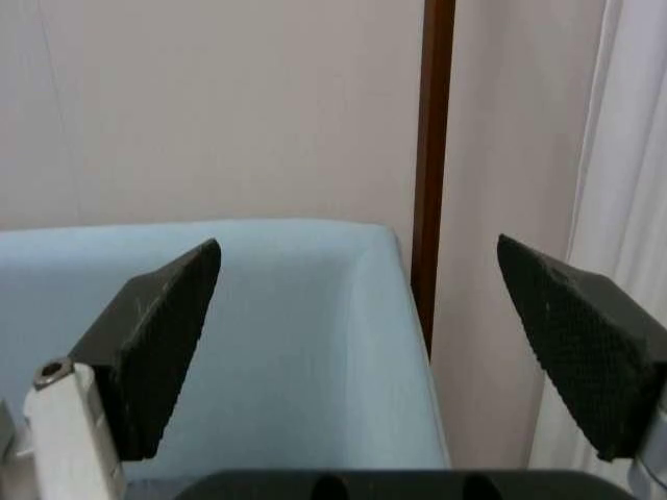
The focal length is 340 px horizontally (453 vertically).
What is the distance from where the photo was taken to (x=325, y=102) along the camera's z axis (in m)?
0.683

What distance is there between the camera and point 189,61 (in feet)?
2.174

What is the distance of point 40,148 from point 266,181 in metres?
0.464

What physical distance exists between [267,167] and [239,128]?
3.17 inches

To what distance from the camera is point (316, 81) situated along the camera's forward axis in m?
0.674

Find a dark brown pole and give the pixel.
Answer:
(434, 157)

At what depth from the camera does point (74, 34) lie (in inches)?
25.27

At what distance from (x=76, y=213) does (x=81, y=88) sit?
197 mm

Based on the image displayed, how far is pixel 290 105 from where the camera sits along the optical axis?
2.245 ft

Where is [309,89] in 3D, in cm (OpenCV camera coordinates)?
(-4.3, -24.5, 67.7)

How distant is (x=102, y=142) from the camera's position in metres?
0.692

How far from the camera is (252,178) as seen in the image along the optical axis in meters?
0.718

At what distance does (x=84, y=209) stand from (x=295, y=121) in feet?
1.563

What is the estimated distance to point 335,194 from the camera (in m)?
0.722

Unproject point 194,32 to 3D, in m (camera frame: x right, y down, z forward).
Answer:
(-0.264, -0.320, 0.651)

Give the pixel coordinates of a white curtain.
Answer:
(625, 146)
